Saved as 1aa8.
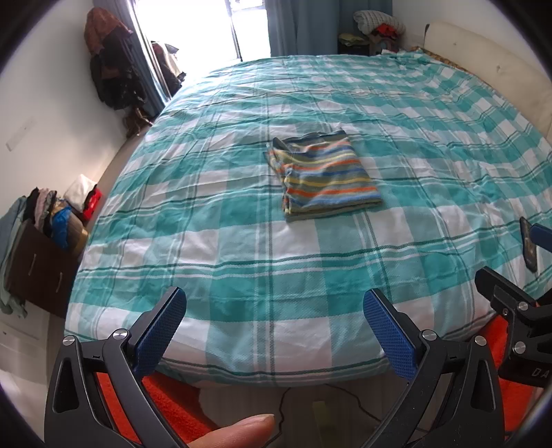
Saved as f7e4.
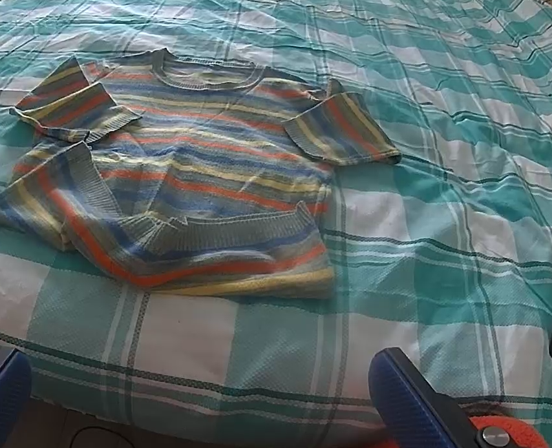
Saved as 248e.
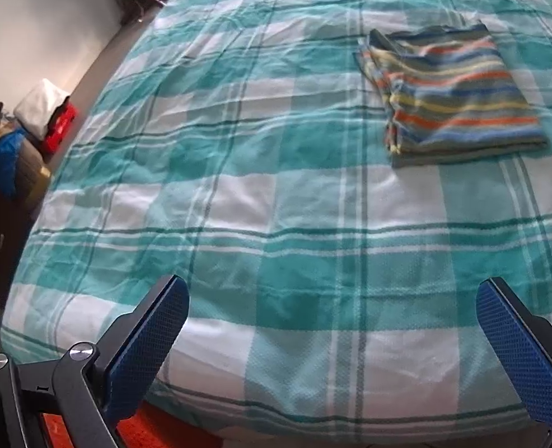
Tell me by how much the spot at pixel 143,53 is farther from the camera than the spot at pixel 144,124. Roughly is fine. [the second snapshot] Around 0.11 m deeper.
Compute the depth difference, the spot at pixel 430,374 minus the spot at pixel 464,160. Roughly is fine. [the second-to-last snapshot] Roughly -0.24 m.
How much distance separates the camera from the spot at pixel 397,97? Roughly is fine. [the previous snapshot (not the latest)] Close to 0.64 m.
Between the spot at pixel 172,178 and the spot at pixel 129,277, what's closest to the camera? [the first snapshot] Going with the spot at pixel 129,277.
